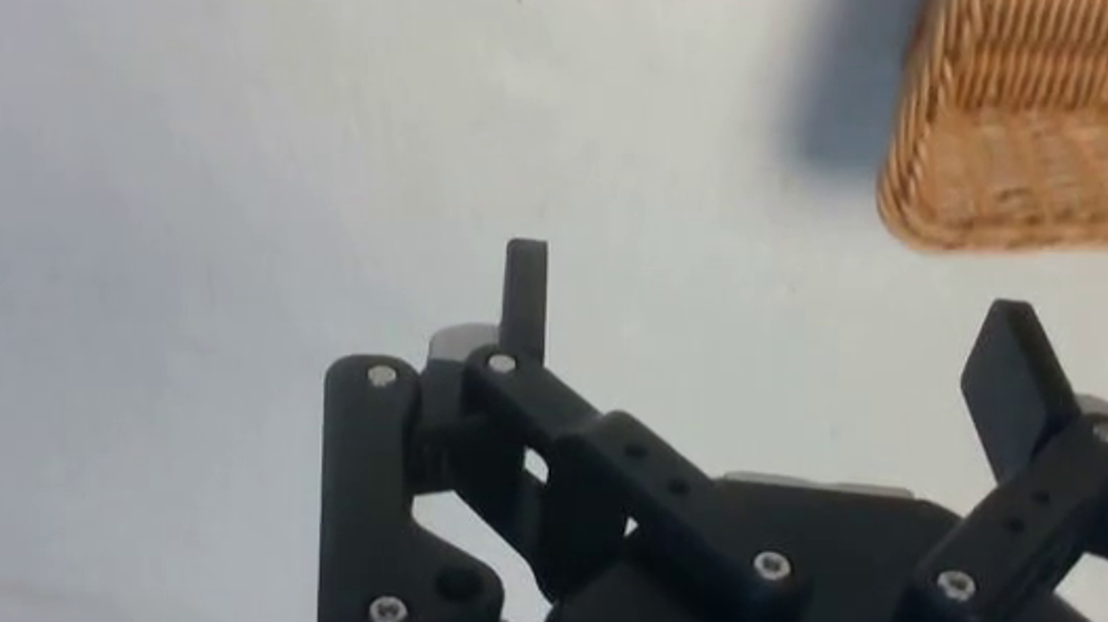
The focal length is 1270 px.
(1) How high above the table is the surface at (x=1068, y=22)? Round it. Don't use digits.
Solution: two centimetres
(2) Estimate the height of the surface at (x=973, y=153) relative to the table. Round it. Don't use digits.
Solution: three centimetres
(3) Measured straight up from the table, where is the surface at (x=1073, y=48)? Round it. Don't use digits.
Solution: two centimetres
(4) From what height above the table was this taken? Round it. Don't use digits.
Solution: forty-two centimetres
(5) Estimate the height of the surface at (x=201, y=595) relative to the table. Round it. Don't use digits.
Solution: zero centimetres
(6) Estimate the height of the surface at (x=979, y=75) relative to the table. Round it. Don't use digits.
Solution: two centimetres
